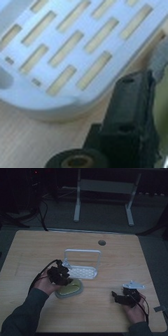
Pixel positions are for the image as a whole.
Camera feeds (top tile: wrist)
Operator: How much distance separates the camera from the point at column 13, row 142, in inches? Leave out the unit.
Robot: 7.8
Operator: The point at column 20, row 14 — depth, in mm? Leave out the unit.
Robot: 201
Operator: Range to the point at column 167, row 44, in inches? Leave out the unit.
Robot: 6.8
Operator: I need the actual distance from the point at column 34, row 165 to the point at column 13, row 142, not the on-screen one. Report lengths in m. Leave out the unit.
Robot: 0.016
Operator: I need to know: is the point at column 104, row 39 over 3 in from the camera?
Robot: Yes
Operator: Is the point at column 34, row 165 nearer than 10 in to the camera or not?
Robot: Yes
